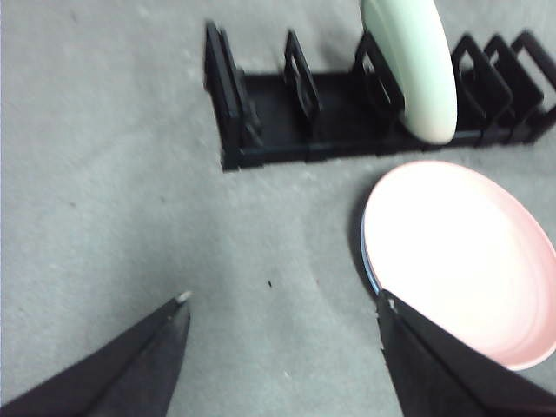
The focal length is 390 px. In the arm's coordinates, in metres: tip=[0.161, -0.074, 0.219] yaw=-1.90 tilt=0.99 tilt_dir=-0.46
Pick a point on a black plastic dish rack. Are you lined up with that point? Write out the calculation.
Black plastic dish rack: at (294, 115)
Spot straight below the gripper: (233, 409)
Error right in the picture: about 0.042 m
Error up in the picture: about 0.288 m
Picture right, in the arm's axes = (cos(yaw), sin(yaw)) = (cos(-1.90), sin(-1.90)) = (-0.323, -0.946)
Picture up, in the arm's axes = (-sin(yaw), cos(yaw)) = (0.946, -0.323)
Move = error right * picture right + error up * picture up = 0.042 * (-0.323, -0.946) + 0.288 * (0.946, -0.323) = (0.259, -0.133) m
Goal = tip + move = (0.161, -0.074) + (0.259, -0.133) = (0.420, -0.207) m
Distance to move = sqrt(0.259^2 + (-0.133)^2) = 0.291 m
Lined up (within 0.02 m)? 0.291 >= 0.02, so no
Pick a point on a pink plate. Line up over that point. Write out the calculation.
Pink plate: at (450, 242)
Spot straight below the gripper: (233, 409)
Error right in the picture: about 0.206 m
Error up in the picture: about 0.156 m
Picture right, in the arm's axes = (cos(yaw), sin(yaw)) = (cos(-1.90), sin(-1.90)) = (-0.323, -0.946)
Picture up, in the arm's axes = (-sin(yaw), cos(yaw)) = (0.946, -0.323)
Move = error right * picture right + error up * picture up = 0.206 * (-0.323, -0.946) + 0.156 * (0.946, -0.323) = (0.081, -0.245) m
Goal = tip + move = (0.161, -0.074) + (0.081, -0.245) = (0.242, -0.319) m
Distance to move = sqrt(0.081^2 + (-0.245)^2) = 0.258 m
Lined up already (within 0.02 m)? 0.258 >= 0.02, so no
